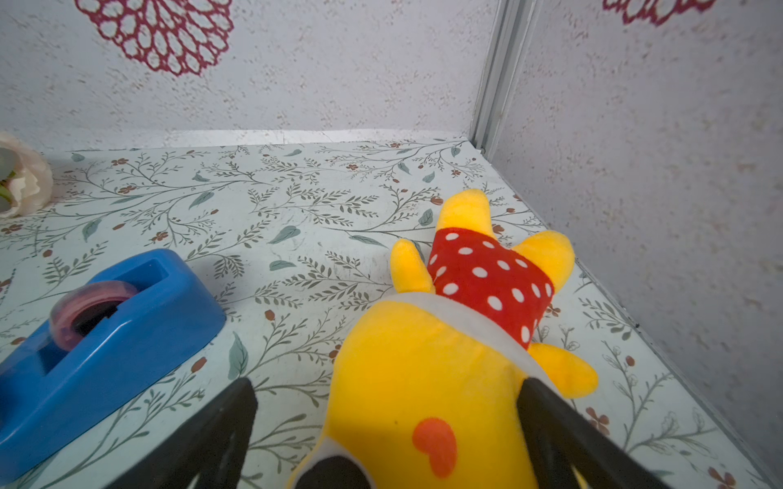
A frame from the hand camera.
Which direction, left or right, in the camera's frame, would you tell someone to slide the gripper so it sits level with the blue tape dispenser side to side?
Left
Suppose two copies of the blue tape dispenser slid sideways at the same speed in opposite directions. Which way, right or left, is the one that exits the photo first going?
Left
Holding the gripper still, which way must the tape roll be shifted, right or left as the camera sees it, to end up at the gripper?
Right
